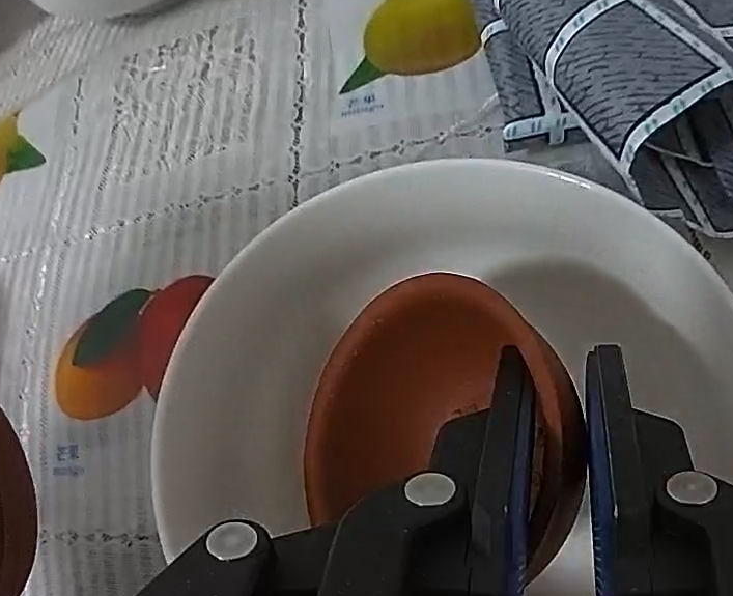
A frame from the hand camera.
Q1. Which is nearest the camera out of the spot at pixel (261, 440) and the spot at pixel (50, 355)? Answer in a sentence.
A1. The spot at pixel (261, 440) is in front.

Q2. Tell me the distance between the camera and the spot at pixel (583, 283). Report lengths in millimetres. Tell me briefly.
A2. Roughly 133 millimeters.

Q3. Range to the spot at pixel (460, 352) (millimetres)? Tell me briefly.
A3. About 124 millimeters from the camera.

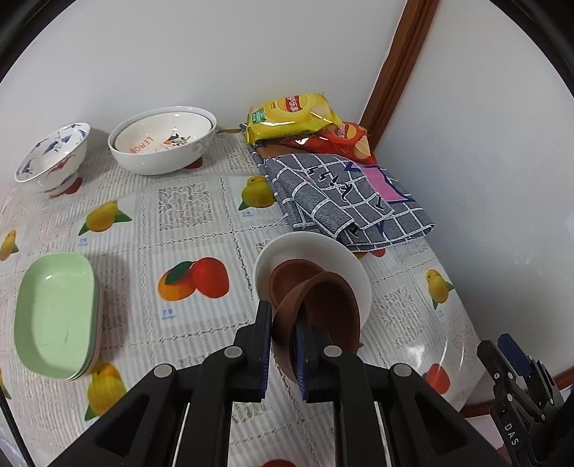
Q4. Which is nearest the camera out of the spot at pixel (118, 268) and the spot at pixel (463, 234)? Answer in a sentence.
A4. The spot at pixel (118, 268) is in front.

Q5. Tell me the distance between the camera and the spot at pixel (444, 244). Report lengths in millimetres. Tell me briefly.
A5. Roughly 470 millimeters.

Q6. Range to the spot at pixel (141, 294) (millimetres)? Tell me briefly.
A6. About 213 millimeters from the camera.

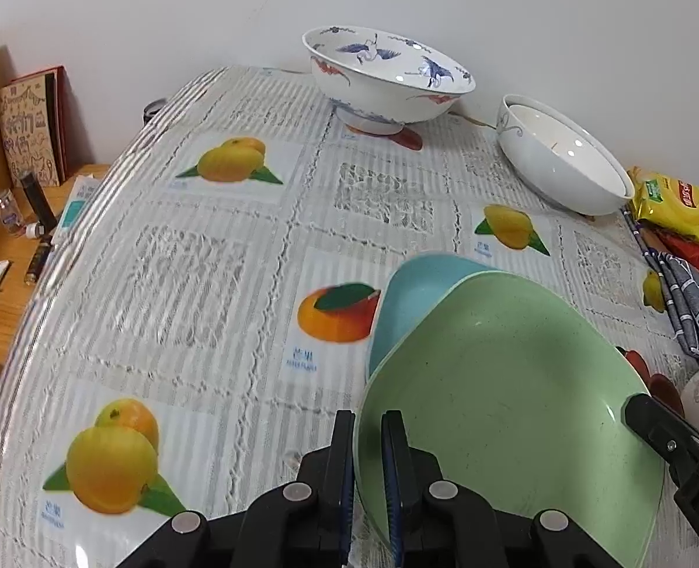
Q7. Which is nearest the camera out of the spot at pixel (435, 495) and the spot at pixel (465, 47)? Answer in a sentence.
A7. The spot at pixel (435, 495) is in front.

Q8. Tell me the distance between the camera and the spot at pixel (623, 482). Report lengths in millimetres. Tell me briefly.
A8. Roughly 111 millimeters.

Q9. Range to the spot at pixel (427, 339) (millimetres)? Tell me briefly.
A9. About 144 millimeters from the camera.

